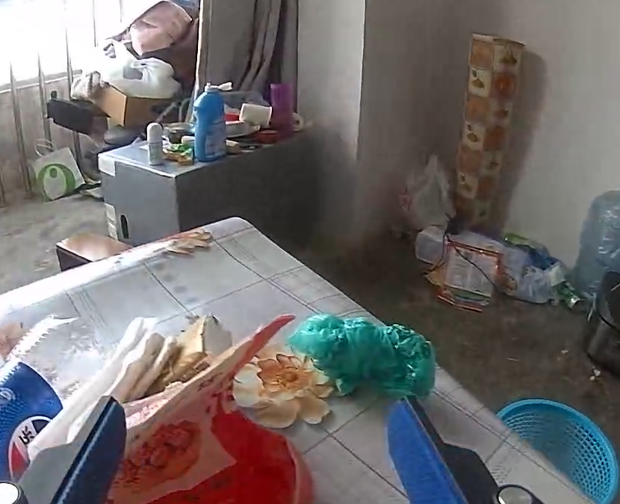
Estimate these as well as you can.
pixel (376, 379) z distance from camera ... 0.36m
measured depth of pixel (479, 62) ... 1.39m
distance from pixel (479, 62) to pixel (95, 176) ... 1.79m
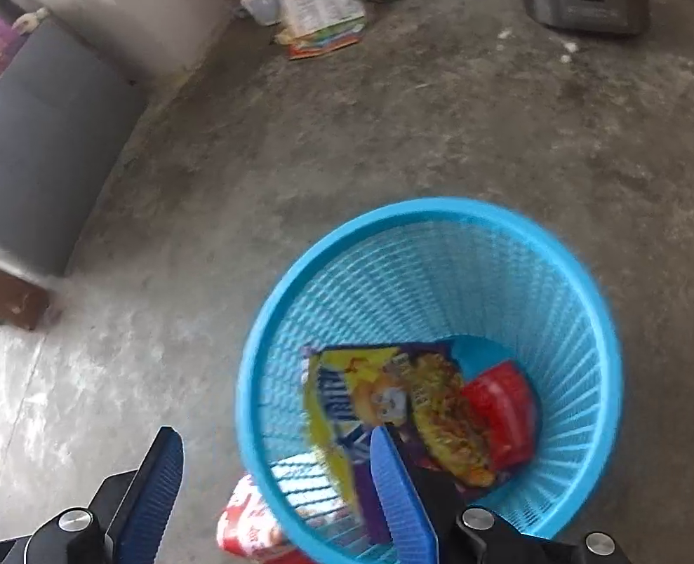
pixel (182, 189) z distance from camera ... 0.79m
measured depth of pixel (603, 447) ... 0.20m
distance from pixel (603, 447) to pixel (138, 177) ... 1.00m
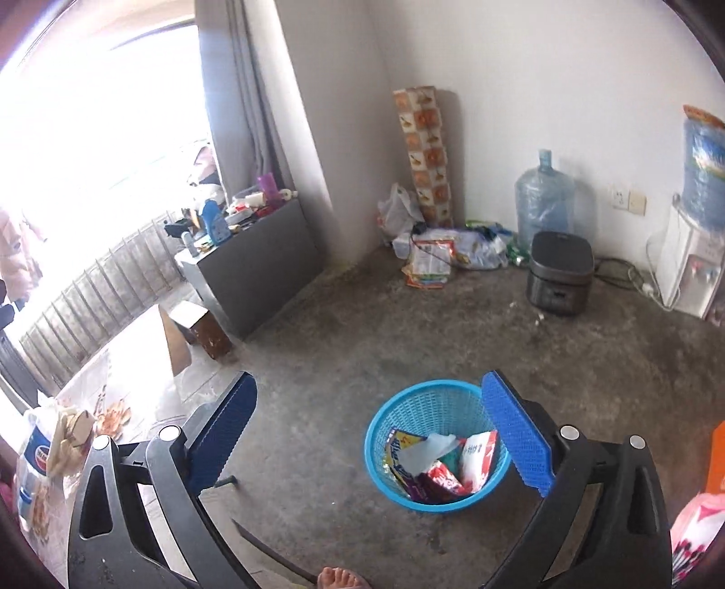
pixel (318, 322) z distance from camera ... 1.07m
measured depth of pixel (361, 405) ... 0.72m
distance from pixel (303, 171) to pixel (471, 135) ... 0.83m
